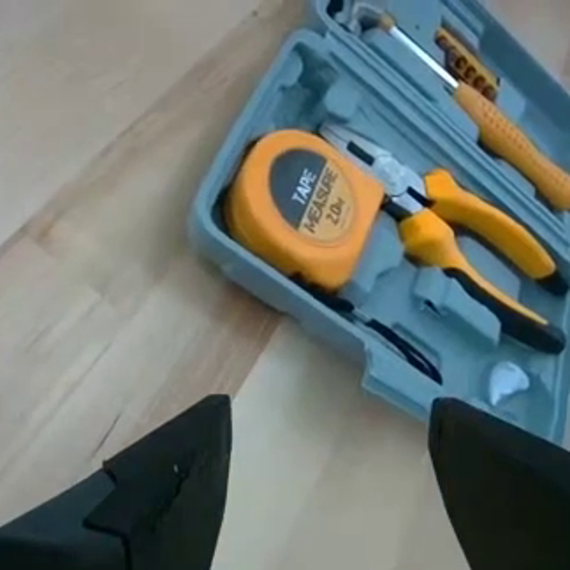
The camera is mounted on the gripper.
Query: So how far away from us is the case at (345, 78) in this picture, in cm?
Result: 26.1 cm
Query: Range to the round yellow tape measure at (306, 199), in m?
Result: 0.220 m
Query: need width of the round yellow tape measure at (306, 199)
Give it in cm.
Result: 5.8 cm
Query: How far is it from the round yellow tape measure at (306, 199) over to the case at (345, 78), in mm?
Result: 79 mm
